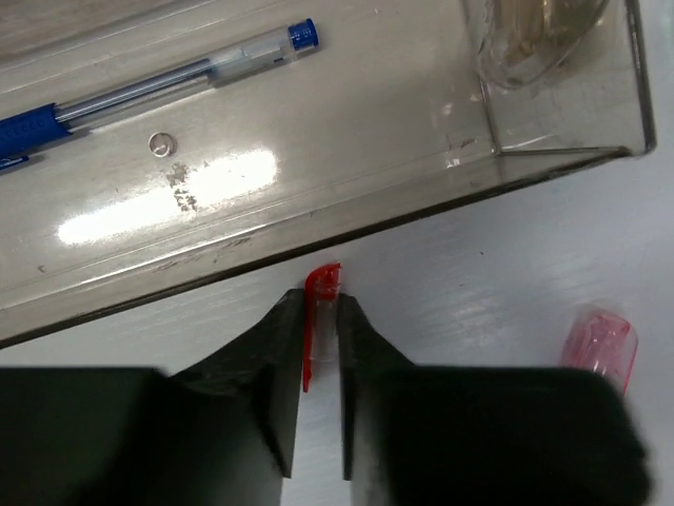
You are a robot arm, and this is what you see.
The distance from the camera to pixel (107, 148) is 13.8 cm.
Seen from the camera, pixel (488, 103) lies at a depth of 14.1 cm.
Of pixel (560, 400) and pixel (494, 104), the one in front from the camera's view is pixel (560, 400).
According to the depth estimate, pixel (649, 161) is 14.8 cm from the camera.
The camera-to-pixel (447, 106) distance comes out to 14.0 cm.
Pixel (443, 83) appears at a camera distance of 13.9 cm.
